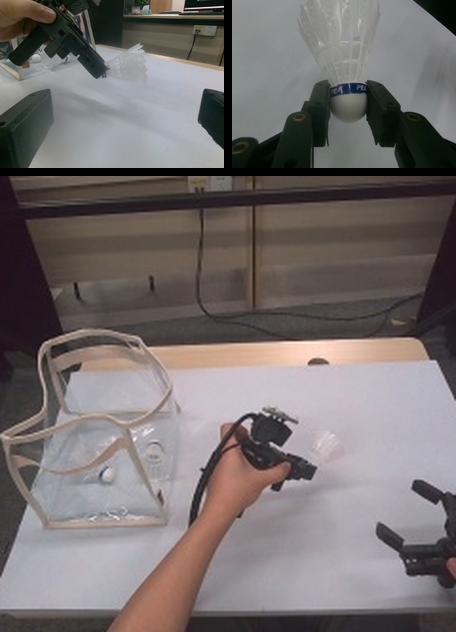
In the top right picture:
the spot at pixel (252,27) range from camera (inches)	6
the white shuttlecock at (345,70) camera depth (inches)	3
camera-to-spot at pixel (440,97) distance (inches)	10
